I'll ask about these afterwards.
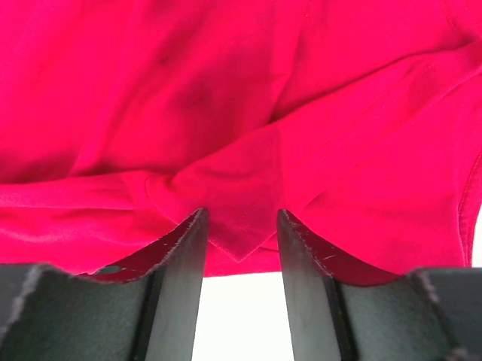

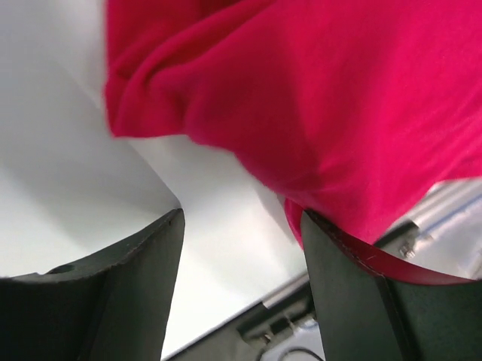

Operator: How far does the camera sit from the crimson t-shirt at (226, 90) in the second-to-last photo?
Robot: 6.0 inches.
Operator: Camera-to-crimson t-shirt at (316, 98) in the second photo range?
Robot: 4.6 inches.
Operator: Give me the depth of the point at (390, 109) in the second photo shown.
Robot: 5.5 inches.
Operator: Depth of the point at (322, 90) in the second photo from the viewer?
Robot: 4.6 inches.
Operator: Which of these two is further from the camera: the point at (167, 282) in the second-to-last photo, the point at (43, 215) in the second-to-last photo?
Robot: The point at (43, 215) in the second-to-last photo.
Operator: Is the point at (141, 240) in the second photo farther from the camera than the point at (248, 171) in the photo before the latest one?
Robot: No.
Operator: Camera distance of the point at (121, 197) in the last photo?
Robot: 5.3 inches.
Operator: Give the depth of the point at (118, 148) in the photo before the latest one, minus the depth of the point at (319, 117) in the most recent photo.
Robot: 1.9 inches.
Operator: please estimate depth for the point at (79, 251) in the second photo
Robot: 5.7 inches.
